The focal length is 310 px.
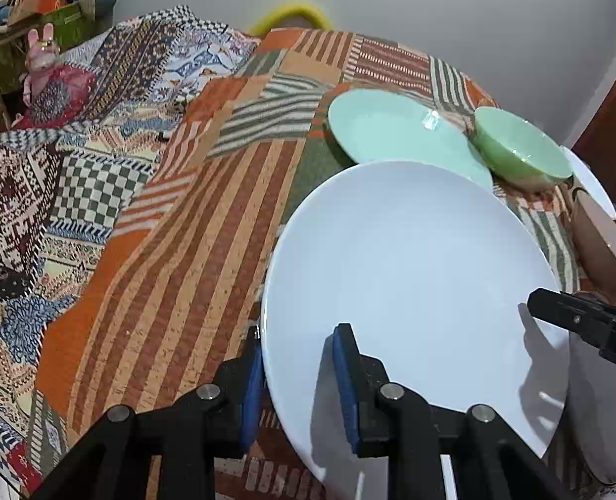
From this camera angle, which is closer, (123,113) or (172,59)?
(123,113)

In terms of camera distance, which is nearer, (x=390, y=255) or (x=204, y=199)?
(x=390, y=255)

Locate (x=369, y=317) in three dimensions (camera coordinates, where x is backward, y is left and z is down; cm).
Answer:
(-13.6, -2.9, 3.1)

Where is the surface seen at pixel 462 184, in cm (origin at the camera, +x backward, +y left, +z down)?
(-17.1, -9.7, -4.1)

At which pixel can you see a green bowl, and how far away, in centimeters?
(520, 149), 32.7 centimeters

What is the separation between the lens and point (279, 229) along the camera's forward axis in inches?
8.13

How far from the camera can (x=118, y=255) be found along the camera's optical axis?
23.3 cm

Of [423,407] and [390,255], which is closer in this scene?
[423,407]

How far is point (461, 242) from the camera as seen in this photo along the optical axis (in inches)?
6.58

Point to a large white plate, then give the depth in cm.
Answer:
(409, 293), 14.9 cm

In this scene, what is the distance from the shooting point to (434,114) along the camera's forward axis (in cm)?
32.2

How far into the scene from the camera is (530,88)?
1.352 m

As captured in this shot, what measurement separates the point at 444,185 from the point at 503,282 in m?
0.072

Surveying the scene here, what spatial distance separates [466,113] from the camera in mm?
519

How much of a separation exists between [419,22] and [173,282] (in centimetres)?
162.0

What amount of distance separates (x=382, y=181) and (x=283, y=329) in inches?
3.74

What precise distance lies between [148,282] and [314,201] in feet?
0.458

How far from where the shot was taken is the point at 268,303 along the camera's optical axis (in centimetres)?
11.2

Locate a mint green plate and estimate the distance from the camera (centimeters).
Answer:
(402, 133), 30.3 centimeters

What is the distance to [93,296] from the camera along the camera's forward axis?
20.2 cm
